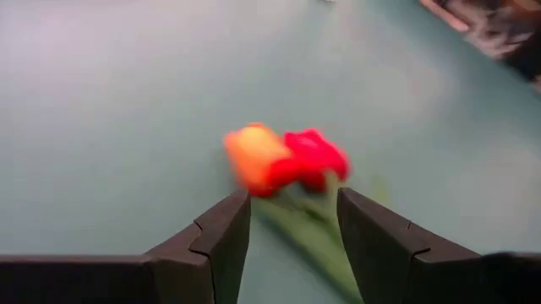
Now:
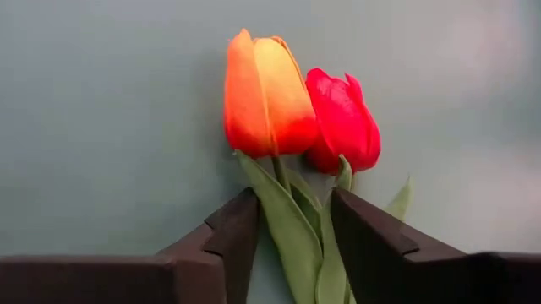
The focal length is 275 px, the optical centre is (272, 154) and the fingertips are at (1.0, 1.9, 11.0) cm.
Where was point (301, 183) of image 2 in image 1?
[308, 202]
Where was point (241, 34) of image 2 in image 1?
[232, 132]
